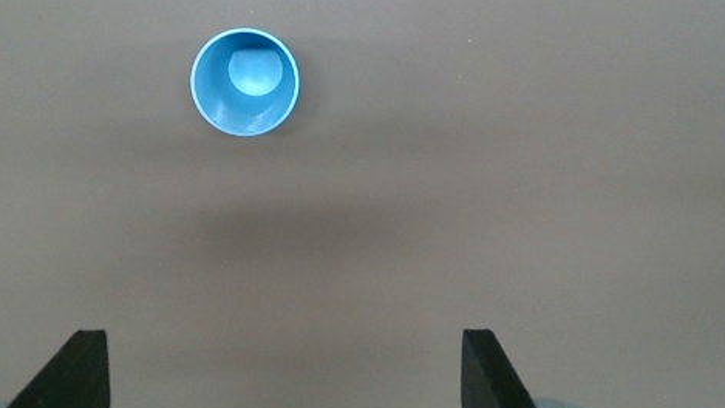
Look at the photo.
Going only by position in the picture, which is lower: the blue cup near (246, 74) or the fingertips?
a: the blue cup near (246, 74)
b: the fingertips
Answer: b
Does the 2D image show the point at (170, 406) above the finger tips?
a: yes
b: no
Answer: b
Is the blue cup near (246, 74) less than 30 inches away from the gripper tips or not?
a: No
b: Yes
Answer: b
